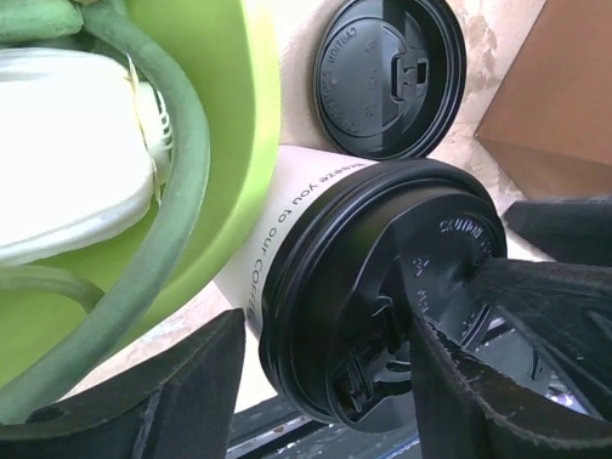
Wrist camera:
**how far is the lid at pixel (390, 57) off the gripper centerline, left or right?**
Right by 3 centimetres.

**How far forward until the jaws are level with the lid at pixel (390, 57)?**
15 centimetres.

